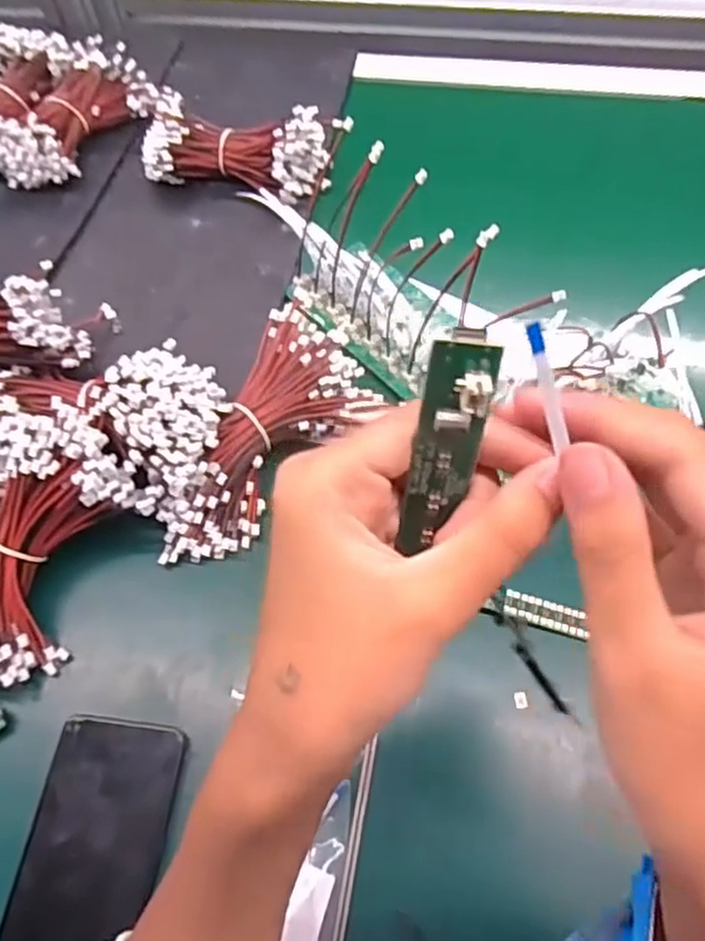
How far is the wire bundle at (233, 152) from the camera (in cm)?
61.6
